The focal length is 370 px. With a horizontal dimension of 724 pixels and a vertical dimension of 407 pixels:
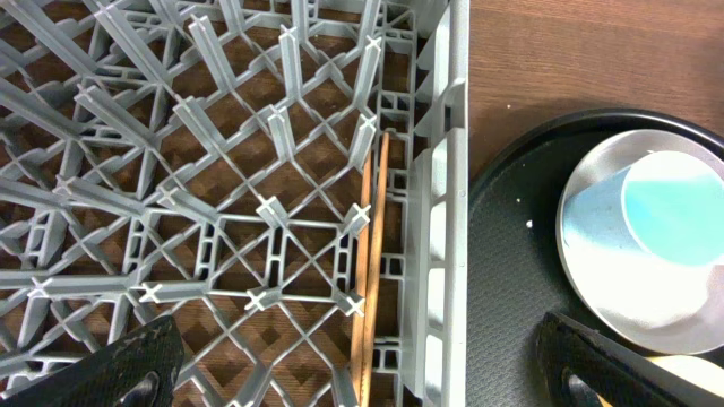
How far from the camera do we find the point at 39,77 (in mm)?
283

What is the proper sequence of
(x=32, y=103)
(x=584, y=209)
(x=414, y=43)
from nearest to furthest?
(x=32, y=103) → (x=584, y=209) → (x=414, y=43)

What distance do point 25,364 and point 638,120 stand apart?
20.06 inches

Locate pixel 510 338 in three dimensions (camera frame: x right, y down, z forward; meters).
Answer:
(0.119, 0.108, 0.294)

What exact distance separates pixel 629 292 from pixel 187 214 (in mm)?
354

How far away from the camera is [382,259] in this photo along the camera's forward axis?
11.22 inches

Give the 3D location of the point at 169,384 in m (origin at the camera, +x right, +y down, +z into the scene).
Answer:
(-0.048, 0.044, 0.089)

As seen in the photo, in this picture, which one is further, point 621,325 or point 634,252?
point 621,325

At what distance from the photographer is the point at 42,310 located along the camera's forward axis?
0.820 feet

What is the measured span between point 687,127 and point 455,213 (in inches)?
10.85

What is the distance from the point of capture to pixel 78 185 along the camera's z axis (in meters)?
0.200

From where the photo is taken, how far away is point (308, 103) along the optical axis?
1.002 ft

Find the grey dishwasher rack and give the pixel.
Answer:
(436, 227)

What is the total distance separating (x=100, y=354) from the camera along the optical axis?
7.2cm

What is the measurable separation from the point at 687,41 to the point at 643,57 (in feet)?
0.191

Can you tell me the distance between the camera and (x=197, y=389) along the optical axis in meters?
0.260

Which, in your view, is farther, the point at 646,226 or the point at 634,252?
the point at 646,226

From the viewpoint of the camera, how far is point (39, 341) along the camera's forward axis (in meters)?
0.244
